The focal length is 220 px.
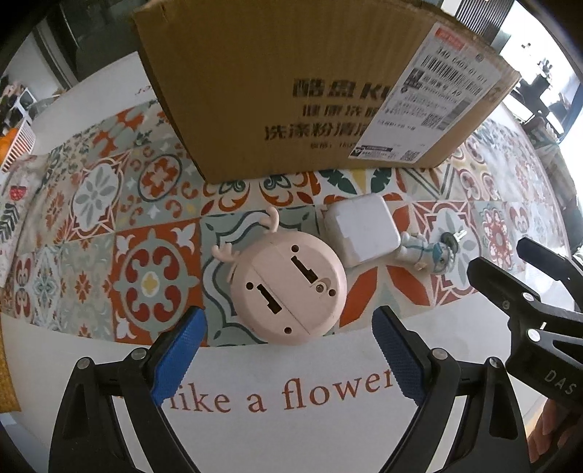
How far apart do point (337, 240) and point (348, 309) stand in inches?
2.11

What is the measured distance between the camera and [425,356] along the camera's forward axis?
0.217ft

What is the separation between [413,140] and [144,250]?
0.239 metres

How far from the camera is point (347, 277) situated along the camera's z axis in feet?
0.534

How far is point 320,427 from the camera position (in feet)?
0.431

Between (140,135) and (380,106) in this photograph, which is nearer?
(380,106)

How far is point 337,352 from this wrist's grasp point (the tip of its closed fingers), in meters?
0.058

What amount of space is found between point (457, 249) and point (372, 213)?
10.8 centimetres

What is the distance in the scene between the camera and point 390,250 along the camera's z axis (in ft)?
0.467

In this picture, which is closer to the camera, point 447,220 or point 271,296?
point 271,296

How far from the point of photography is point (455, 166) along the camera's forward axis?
202 millimetres

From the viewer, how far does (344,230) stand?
5.58 inches

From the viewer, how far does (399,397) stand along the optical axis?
139 mm

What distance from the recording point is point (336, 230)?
14.4 centimetres

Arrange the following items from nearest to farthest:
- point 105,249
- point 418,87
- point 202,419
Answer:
point 418,87
point 202,419
point 105,249

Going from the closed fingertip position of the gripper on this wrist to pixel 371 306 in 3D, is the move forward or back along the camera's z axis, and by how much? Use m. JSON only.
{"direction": "forward", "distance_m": 0.027}

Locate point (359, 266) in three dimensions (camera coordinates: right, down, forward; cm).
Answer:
(5.4, 1.5, 16.5)

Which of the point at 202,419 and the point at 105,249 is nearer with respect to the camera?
the point at 202,419

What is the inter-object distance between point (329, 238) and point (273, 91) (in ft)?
0.330

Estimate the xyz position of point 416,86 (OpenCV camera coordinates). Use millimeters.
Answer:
(74, -94, 89)

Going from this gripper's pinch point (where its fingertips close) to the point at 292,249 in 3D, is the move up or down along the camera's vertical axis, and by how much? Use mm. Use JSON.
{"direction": "up", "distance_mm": 33}

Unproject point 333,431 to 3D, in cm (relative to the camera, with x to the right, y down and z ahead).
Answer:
(3.6, 14.6, 13.1)

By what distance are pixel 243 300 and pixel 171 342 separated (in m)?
0.051

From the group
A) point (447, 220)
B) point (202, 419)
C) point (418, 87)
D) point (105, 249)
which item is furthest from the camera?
point (447, 220)

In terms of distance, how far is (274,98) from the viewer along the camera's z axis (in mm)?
98

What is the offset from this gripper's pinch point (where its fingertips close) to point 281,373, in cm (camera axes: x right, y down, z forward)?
(-0.6, 5.6, 1.2)

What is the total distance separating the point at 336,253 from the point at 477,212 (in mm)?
193
